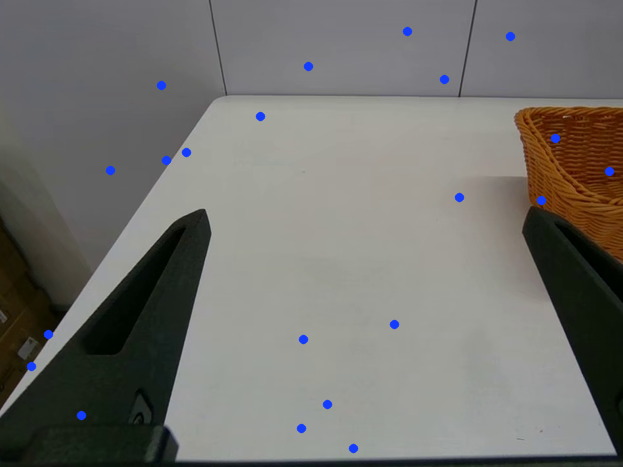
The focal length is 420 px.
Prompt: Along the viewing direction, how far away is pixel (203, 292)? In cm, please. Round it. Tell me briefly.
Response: Around 37cm.

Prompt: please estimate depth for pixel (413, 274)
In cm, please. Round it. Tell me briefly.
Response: 38cm or so.

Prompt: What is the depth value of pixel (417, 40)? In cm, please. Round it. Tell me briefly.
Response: Roughly 62cm.

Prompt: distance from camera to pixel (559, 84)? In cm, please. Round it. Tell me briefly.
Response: Around 65cm.

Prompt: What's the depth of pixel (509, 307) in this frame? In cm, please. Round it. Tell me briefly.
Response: Maybe 34cm.

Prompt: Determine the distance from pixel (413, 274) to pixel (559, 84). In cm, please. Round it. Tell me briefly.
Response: 50cm

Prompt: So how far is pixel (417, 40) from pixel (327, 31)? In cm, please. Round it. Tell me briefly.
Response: Close to 14cm.

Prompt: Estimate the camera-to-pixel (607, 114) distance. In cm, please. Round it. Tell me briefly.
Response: 43cm or so.

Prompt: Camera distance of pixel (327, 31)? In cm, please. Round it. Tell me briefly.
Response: Pixel (327, 31) sits about 62cm away.

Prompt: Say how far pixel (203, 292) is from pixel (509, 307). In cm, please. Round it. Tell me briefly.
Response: 26cm

